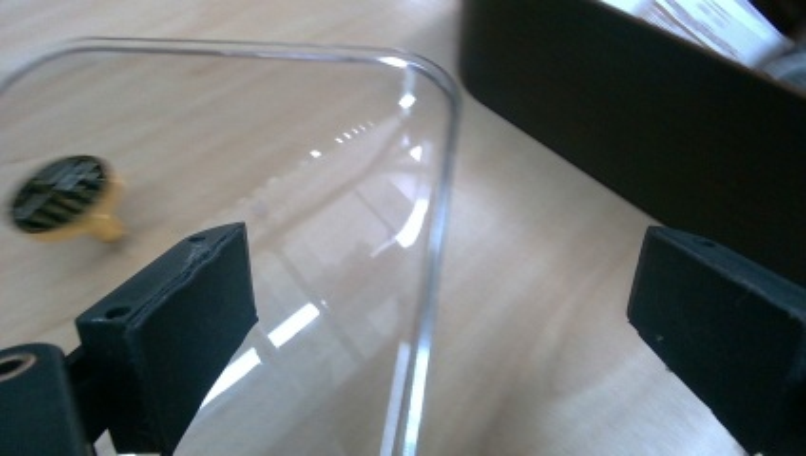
Input: Edge to edge, how wide is the knob, in millimetres?
Output: 33 mm.
